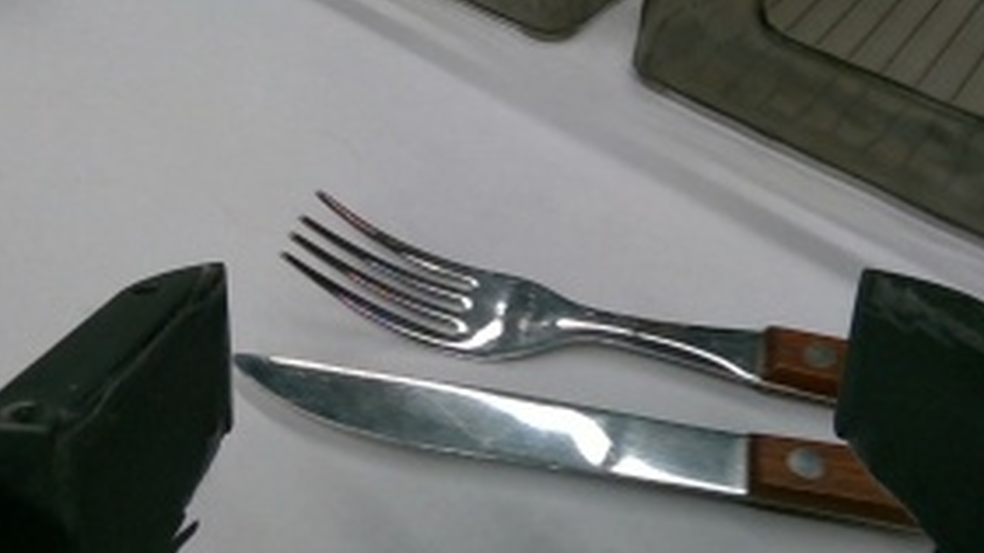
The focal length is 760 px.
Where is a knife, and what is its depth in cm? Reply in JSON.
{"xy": [786, 474], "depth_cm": 14.1}
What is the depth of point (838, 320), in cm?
17.2
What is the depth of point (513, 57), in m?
0.238
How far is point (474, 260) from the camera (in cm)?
18.7
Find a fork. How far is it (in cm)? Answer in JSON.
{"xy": [481, 313], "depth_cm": 17.5}
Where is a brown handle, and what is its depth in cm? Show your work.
Position in the image: (800, 355)
Edge pixels: (795, 392), (807, 333)
Size in the image = √((807 − 795)² + (392 − 333)²) = 60 px
True size ≈ 1.2 cm
Distance from the camera = focal length × true size ÷ size in the image = 760 × 1.2 ÷ 60 = 15.2 cm
